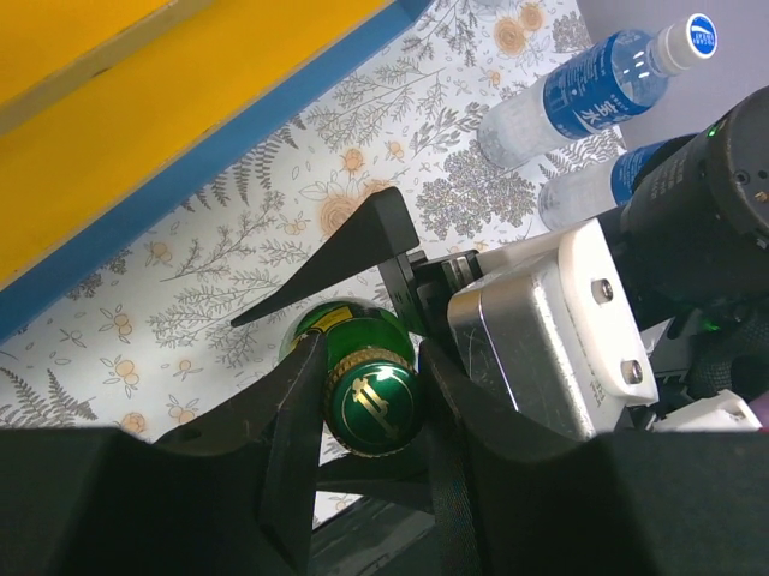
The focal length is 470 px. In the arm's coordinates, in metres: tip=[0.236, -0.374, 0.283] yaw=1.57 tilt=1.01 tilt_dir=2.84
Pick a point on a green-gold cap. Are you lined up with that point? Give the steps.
Green-gold cap: at (375, 399)
Going straight down, the gripper lands at: (370, 349)
Offset right in the picture ≈ -0.009 m
Offset up in the picture ≈ -0.012 m
Picture right, in the arm's axes = (cos(yaw), sin(yaw)) = (cos(1.57), sin(1.57)) = (0.001, 1.000)
Picture up, in the arm's axes = (-sin(yaw), cos(yaw)) = (-1.000, 0.001)
Move = offset right * picture right + offset up * picture up = -0.009 * (0.001, 1.000) + (-0.012) * (-1.000, 0.001) = (0.012, -0.009) m
Goal = tip + move = (0.236, -0.374) + (0.012, -0.009) = (0.248, -0.383) m
Length of the move = sqrt(0.012^2 + (-0.009)^2) = 0.015 m
Lined up (within 0.02 m)? 0.015 < 0.02, so yes
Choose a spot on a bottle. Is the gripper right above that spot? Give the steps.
Bottle: at (615, 81)
Going straight down, the gripper lands at: (370, 349)
Offset right in the picture ≈ 0.228 m
Offset up in the picture ≈ 0.182 m
Picture right, in the arm's axes = (cos(yaw), sin(yaw)) = (cos(1.57), sin(1.57)) = (0.001, 1.000)
Picture up, in the arm's axes = (-sin(yaw), cos(yaw)) = (-1.000, 0.001)
Move = offset right * picture right + offset up * picture up = 0.228 * (0.001, 1.000) + 0.182 * (-1.000, 0.001) = (-0.182, 0.228) m
Goal = tip + move = (0.236, -0.374) + (-0.182, 0.228) = (0.054, -0.146) m
Length of the move = sqrt((-0.182)^2 + 0.228^2) = 0.292 m
Lined up (within 0.02 m)? 0.292 >= 0.02, so no
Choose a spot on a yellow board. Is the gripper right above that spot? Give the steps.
Yellow board: at (81, 155)
Going straight down, the gripper lands at: (370, 349)
Offset right in the picture ≈ -0.098 m
Offset up in the picture ≈ 0.088 m
Picture right, in the arm's axes = (cos(yaw), sin(yaw)) = (cos(1.57), sin(1.57)) = (0.001, 1.000)
Picture up, in the arm's axes = (-sin(yaw), cos(yaw)) = (-1.000, 0.001)
Move = offset right * picture right + offset up * picture up = -0.098 * (0.001, 1.000) + 0.088 * (-1.000, 0.001) = (-0.088, -0.098) m
Goal = tip + move = (0.236, -0.374) + (-0.088, -0.098) = (0.148, -0.472) m
Length of the move = sqrt((-0.088)^2 + (-0.098)^2) = 0.132 m
Lined up (within 0.02 m)? 0.132 >= 0.02, so no
